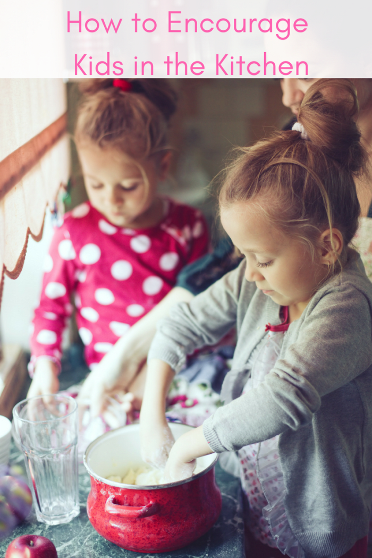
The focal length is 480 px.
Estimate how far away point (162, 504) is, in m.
0.75
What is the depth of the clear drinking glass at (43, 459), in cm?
85.7
